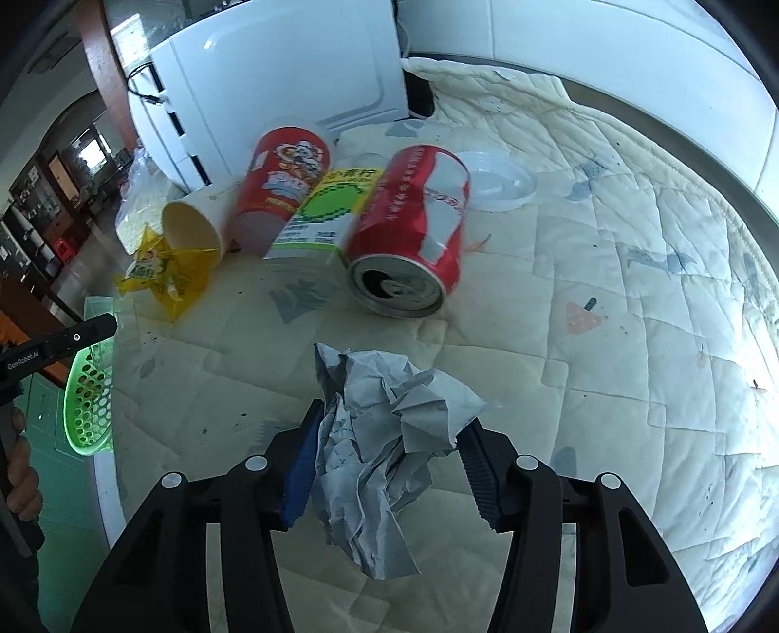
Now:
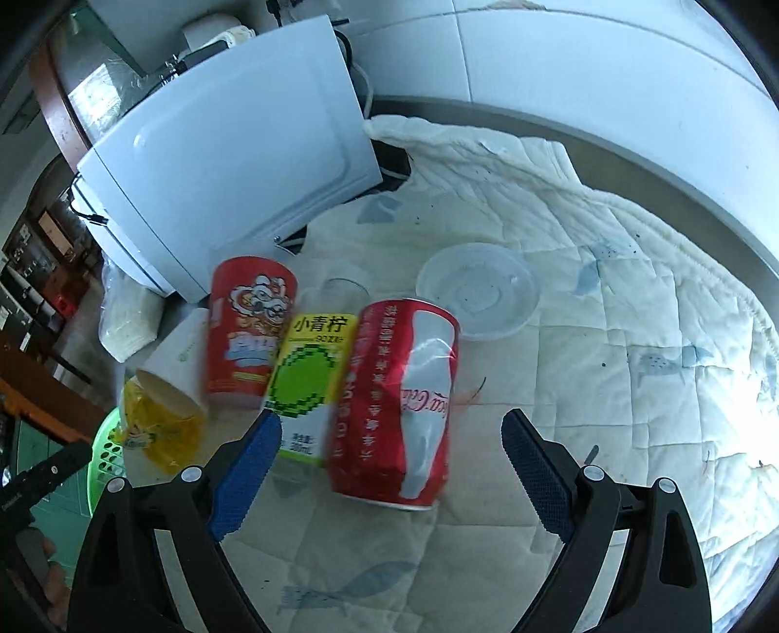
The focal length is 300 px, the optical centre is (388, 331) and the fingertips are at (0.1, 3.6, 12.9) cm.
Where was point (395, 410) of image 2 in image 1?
[419, 196]
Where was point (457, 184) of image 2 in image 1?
[474, 119]
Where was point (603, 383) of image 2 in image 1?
[595, 257]
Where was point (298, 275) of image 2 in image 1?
[332, 154]
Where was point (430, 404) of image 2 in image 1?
[447, 200]
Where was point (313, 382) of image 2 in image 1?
[342, 202]
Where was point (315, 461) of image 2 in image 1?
[336, 250]
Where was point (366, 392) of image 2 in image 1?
[395, 186]
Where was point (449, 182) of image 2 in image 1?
[467, 117]
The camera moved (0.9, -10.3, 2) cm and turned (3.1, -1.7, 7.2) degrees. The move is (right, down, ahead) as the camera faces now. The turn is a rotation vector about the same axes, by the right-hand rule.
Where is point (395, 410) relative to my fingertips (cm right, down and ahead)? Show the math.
Match in image 1: (419, 196)
Lens distortion: small
Without the rotation = (419, 196) rotated by (-3.1, 1.7, -7.2) degrees = (411, 211)
Disparity in y = 211 − 410 = -199 px
Pixels from centre = 211 − 331 = -120 px
Depth = (focal length × move down − pixels from centre × move ahead) ÷ disparity = (300 × (-10.3) − (-120) × 2) ÷ (-199) = (-3090 − (-240)) ÷ (-199) = -2850 ÷ (-199) = 14.3 cm
Right of the camera = (x − centre x) × depth ÷ focal length = (395 − 388) × 14.3 ÷ 300 = 0.3 cm
Down from the camera = (y − centre y) × depth ÷ focal length = (410 − 331) × 14.3 ÷ 300 = 3.8 cm
Offset = (right, down, depth) − fingertips = (0.3, 3.8, 14.3) − (0.1, 3.6, 12.9) = (0.2, 0.2, 1.4) cm
Would the fingertips close on that exact spot? maybe
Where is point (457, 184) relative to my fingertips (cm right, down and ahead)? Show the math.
Match in image 1: (474, 119)
Lens distortion: too large to triangulate
Estimated depth ≈ 27.9 cm
Right of the camera ≈ 7.2 cm
Down from the camera ≈ -15.2 cm
Offset = (right, down, depth) − fingertips = (7.2, -15.2, 27.9) − (0.1, 3.6, 12.9) = (7.1, -18.8, 15.0) cm
Would the fingertips close on that exact spot? no
